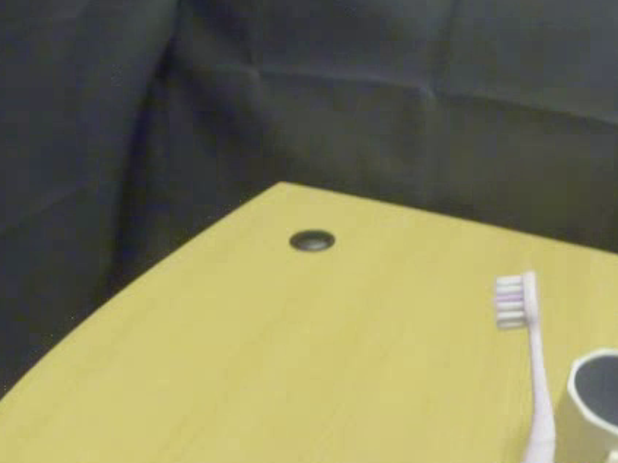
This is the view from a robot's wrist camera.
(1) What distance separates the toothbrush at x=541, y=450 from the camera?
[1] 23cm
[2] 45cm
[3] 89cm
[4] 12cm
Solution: 4
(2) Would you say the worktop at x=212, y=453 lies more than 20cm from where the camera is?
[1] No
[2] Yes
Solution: 2
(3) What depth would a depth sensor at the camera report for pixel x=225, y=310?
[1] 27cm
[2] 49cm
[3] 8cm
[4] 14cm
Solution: 2
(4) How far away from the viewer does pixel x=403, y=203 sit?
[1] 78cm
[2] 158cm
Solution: 1
